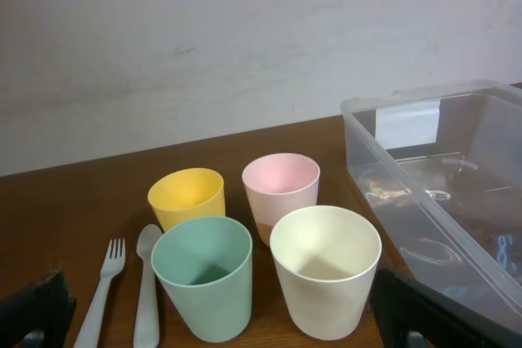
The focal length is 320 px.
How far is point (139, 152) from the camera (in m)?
0.631
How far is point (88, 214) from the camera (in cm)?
46.7
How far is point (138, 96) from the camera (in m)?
0.579
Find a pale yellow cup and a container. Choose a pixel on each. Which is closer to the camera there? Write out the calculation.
Pale yellow cup: at (187, 193), depth ≈ 35.1 cm
Container: at (440, 139), depth ≈ 41.9 cm
Depths: 35.1 < 41.9
Answer: pale yellow cup
